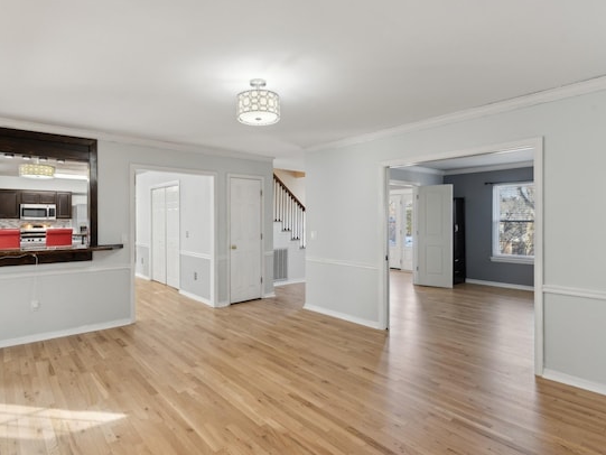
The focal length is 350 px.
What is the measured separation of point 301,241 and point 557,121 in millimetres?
5498

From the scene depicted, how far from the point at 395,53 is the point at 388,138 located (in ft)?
7.04

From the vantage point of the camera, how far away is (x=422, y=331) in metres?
4.57

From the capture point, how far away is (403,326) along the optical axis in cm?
476

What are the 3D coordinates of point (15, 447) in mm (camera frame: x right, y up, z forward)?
(-1806, -1380, 2110)

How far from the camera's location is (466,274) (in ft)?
26.3

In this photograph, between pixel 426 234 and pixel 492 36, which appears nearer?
pixel 492 36

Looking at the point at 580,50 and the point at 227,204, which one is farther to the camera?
the point at 227,204

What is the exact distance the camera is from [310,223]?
5.54 metres

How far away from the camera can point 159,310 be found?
5.39m

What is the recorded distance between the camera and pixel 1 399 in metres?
2.67

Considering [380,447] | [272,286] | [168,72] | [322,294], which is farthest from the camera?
[272,286]

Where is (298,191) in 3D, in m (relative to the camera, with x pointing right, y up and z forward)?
(-0.14, 0.98, 9.45)

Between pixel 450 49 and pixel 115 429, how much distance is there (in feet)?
11.2

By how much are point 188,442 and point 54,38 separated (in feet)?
8.81

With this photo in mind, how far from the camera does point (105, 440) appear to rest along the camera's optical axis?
86.6 inches

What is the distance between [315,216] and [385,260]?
137 centimetres

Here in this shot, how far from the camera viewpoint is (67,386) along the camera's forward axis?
2.90 meters

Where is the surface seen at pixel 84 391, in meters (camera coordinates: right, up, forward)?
(-1.81, -1.36, 2.82)

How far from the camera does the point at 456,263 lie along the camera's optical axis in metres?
7.70

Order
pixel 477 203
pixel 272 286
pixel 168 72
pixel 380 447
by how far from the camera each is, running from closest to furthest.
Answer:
pixel 380 447, pixel 168 72, pixel 272 286, pixel 477 203

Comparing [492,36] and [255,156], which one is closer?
[492,36]

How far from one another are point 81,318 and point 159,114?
9.06ft
